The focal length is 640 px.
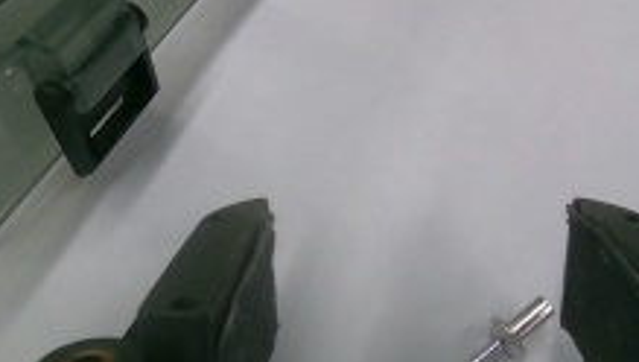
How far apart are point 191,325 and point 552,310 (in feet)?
0.282

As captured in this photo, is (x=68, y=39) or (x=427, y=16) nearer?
(x=68, y=39)

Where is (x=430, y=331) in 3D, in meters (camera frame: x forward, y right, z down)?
(0.121, 0.022, 0.029)

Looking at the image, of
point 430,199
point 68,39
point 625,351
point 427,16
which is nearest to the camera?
point 625,351

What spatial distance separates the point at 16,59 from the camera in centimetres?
10.8

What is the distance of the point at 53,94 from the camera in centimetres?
11.4

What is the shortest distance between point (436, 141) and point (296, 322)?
0.056m

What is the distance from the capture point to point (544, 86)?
0.163 metres

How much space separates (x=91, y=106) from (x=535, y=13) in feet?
0.409

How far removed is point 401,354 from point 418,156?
4.9cm

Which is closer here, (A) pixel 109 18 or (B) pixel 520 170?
(A) pixel 109 18

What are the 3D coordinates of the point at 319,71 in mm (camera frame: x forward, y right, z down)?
(160, 0, -27)

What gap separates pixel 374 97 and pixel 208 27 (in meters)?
0.047

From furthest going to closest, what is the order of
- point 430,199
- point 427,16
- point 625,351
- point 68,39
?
point 427,16 → point 430,199 → point 68,39 → point 625,351

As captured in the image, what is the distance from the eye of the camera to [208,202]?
13.5cm

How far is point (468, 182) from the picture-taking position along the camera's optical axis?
14.3cm

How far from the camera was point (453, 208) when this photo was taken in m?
0.139

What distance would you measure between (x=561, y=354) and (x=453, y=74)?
7.6cm

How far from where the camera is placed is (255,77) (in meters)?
0.157

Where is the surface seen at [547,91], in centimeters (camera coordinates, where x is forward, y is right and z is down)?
(16.2, 5.9, -2.3)

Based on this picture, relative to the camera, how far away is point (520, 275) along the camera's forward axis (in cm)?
13.0

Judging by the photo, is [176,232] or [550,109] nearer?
[176,232]

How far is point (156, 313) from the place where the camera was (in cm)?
6.8
